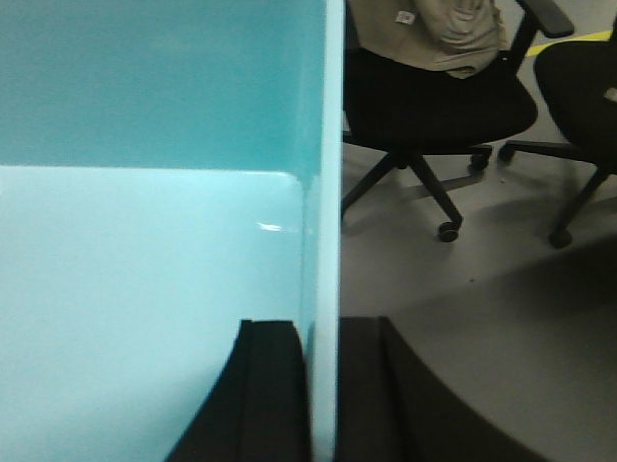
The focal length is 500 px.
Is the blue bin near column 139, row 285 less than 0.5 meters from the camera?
yes
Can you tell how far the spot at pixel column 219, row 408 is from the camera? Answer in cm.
Somewhere near 8.2 centimeters.
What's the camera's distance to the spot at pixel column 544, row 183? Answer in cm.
Roughly 162.4 centimeters from the viewpoint.
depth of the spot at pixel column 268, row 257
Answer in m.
Close to 0.247 meters.
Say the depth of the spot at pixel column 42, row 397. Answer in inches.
Roughly 8.9 inches.
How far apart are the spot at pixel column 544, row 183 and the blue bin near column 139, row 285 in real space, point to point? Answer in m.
They're about 1.628 meters apart.
